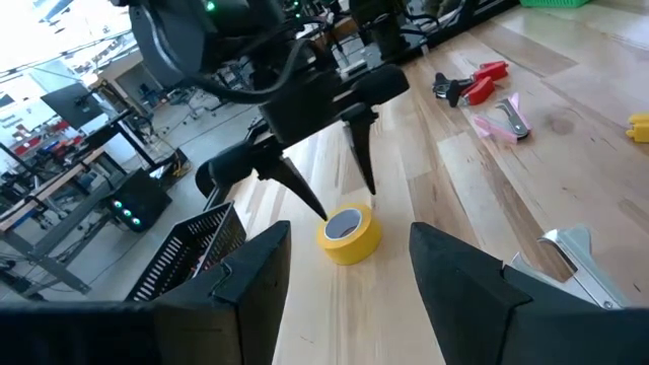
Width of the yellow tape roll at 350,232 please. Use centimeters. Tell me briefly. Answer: 5.4 cm, roughly.
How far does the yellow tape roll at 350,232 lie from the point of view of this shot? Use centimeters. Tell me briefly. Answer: Roughly 31.8 cm from the viewpoint.
